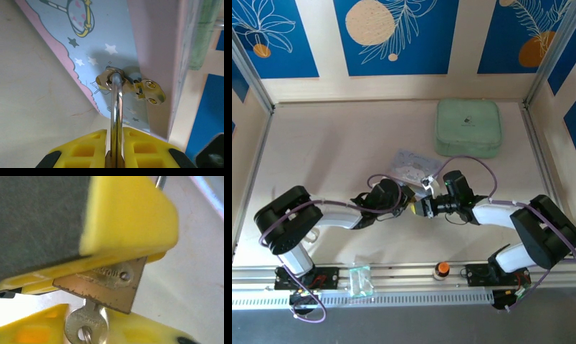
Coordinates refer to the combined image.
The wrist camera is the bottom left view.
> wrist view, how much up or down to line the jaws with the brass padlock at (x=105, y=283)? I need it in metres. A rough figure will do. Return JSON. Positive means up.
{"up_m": 0.03}
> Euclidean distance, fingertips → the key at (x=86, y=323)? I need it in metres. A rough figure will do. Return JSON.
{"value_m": 0.02}
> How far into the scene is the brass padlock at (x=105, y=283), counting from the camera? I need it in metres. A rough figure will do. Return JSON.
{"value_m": 0.07}
